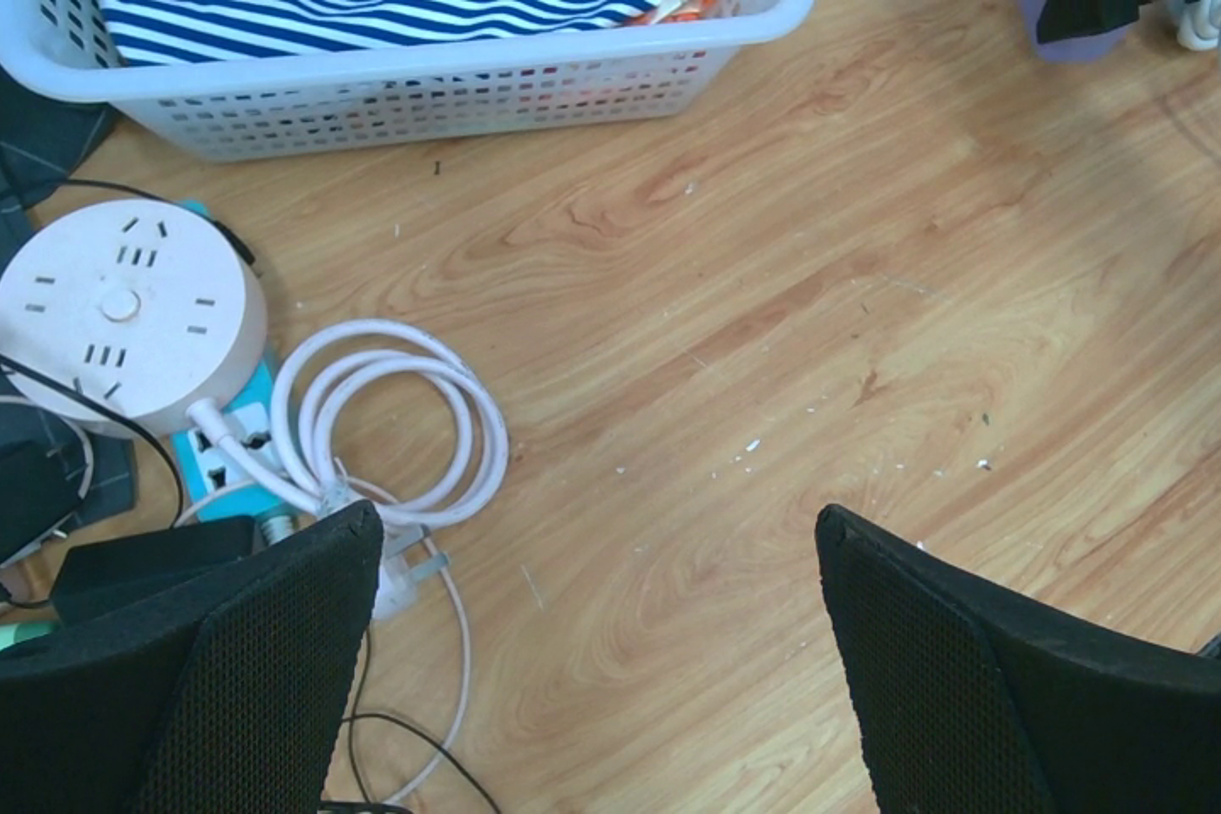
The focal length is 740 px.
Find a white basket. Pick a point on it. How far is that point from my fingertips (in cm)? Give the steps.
Where the fingertips would meet: at (592, 505), depth: about 14.9 cm
White basket: at (246, 109), depth: about 32.2 cm
Ahead = object depth - fingertip depth = 32.2 - 14.9 = 17.3 cm
Right of the fingertips: about -15.4 cm
Down from the fingertips: about -15.4 cm
Total distance = sqrt(ahead^2 + right^2 + down^2) = sqrt(17.3^2 + (-15.4)^2 + (-15.4)^2) = 27.8 cm
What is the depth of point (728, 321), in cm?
39.6
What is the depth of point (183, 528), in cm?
30.0
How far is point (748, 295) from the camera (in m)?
0.401
